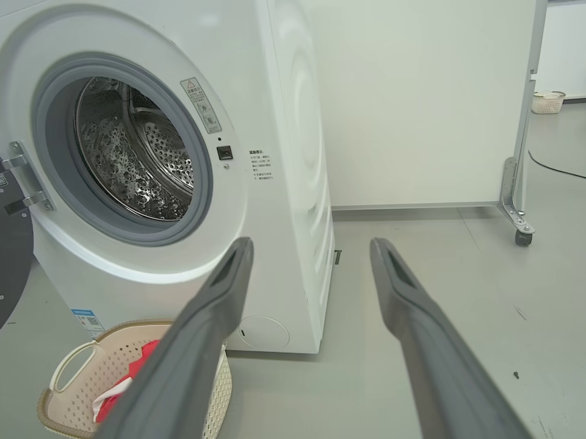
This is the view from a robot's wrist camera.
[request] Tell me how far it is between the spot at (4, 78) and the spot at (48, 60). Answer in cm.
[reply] 9.8 centimetres
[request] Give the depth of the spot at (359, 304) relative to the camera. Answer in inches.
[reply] 30.7 inches
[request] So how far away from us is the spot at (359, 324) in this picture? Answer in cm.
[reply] 71.7 centimetres
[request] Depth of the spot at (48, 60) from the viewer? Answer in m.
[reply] 0.453 metres
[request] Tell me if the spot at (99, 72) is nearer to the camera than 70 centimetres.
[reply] yep
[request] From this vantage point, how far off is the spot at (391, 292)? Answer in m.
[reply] 0.090 metres
